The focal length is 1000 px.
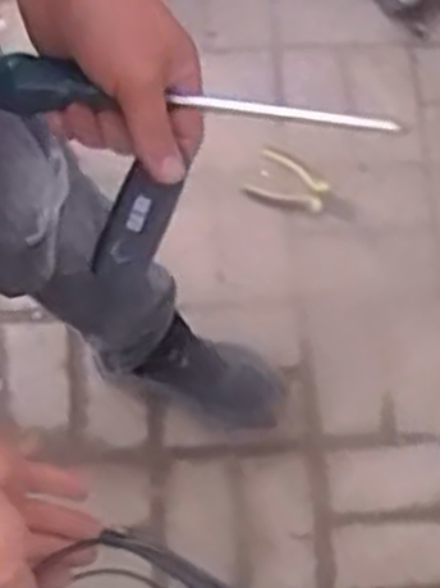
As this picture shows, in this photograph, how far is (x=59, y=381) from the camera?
4.216ft

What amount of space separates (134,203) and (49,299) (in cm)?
43.1

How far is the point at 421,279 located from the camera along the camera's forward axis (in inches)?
53.74

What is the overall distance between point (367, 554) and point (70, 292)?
1.655 feet

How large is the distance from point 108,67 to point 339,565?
32.56 inches

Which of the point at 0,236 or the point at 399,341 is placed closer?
the point at 0,236

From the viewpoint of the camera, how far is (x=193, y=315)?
51.13 inches

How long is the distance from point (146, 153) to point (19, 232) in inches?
10.07

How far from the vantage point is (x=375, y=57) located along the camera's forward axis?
1495 mm

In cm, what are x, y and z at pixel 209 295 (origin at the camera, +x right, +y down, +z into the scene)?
(-1.4, 0.4, 131.7)

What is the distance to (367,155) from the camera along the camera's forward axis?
1411mm

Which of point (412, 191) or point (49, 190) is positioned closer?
point (49, 190)

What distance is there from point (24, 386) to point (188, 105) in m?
0.784

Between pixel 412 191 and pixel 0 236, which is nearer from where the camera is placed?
pixel 0 236

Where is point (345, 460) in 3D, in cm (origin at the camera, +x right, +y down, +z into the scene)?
(16.0, 21.0, 125.2)

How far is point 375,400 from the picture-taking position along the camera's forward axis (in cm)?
128.8

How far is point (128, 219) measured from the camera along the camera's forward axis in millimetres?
561

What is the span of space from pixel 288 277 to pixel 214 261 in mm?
102

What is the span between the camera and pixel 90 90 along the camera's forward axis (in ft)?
1.814

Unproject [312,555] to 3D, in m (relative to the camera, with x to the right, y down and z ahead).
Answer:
(0.115, 0.322, 1.210)

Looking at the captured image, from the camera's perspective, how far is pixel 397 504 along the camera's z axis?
1.223 m
